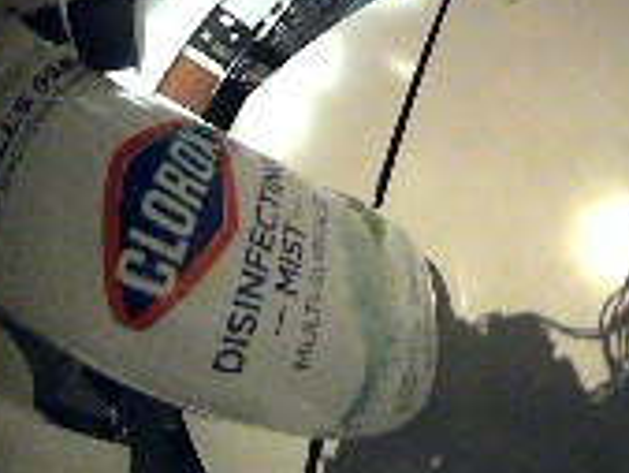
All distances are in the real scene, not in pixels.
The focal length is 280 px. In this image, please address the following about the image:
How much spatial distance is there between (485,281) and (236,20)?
20.579 ft

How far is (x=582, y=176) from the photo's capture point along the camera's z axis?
9.0 centimetres

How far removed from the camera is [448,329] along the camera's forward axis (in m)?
0.13

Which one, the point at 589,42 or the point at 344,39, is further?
the point at 344,39

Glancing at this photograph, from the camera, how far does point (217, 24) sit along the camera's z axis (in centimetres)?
468.5

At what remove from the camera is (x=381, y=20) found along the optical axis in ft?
1.16

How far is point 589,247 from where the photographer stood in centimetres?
8.0

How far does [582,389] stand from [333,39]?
2.045ft

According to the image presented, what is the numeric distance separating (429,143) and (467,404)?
17.0 centimetres

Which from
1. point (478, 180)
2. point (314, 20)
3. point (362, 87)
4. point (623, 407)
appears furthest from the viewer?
point (314, 20)

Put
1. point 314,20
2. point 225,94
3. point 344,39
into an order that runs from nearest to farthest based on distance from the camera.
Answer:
point 344,39
point 225,94
point 314,20

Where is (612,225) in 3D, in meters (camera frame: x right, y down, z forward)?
(0.124, -0.005, 0.073)

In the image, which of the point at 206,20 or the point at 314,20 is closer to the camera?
the point at 314,20

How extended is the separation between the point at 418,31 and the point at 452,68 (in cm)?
10.6

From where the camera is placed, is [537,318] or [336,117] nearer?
[537,318]

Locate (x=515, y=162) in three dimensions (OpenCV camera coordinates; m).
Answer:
(0.107, -0.043, 0.124)

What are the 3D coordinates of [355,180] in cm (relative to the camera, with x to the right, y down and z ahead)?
(3.3, -4.7, 23.6)

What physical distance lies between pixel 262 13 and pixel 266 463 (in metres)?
6.21

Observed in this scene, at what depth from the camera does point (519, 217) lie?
0.11 metres

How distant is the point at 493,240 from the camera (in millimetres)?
122

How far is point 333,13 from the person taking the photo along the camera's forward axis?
319.2 centimetres

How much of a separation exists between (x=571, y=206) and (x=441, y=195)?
8.0 cm

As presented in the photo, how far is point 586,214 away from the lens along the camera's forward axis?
0.09m
